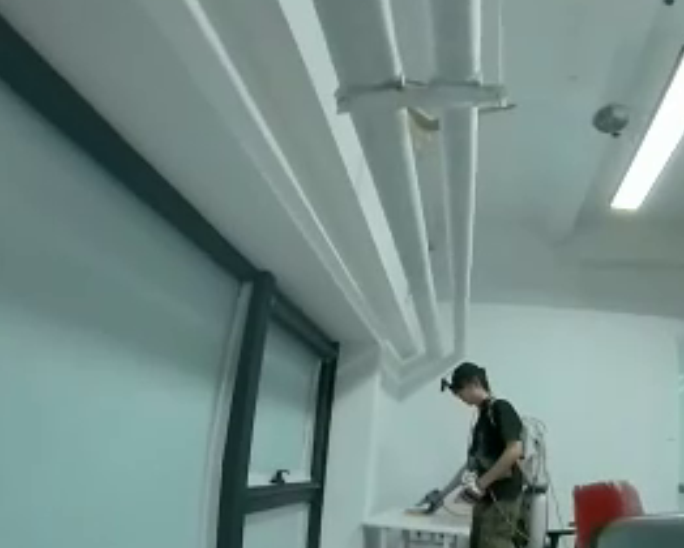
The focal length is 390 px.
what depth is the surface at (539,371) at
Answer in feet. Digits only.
9.5
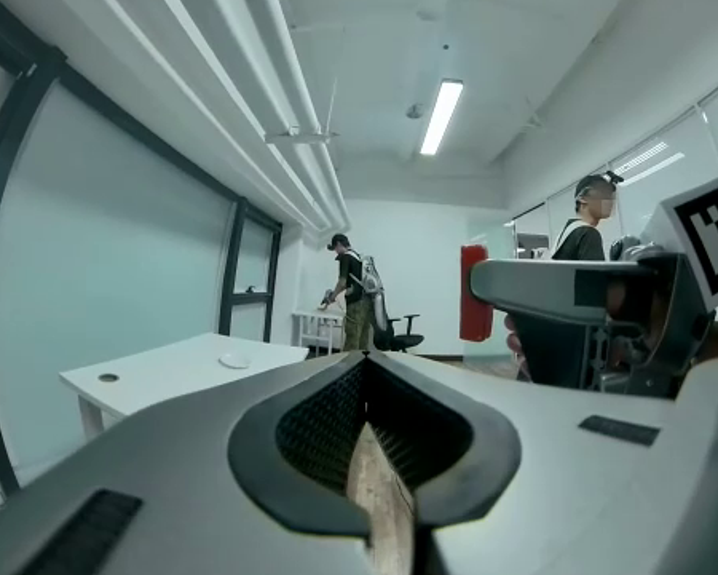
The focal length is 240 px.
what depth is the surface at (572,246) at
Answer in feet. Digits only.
3.2
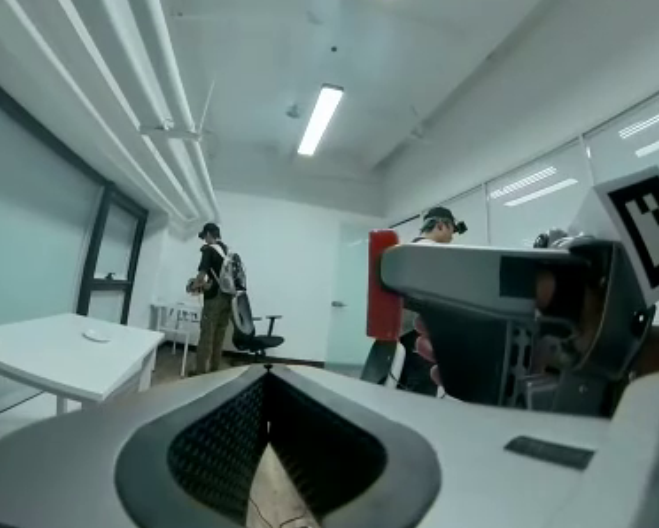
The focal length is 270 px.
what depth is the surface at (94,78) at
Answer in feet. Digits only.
2.7
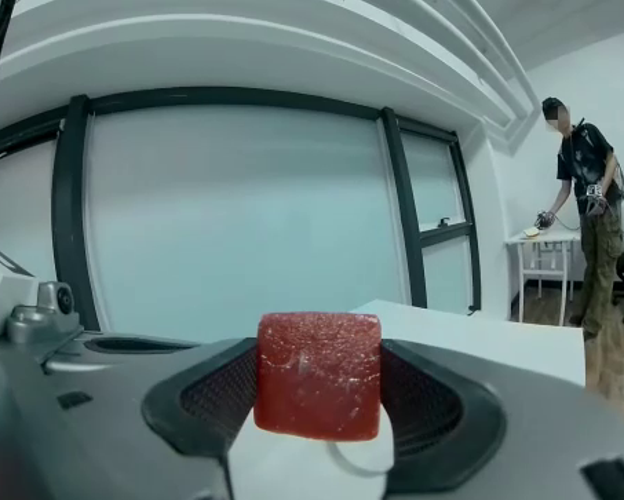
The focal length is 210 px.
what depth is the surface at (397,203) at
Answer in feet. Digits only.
4.0
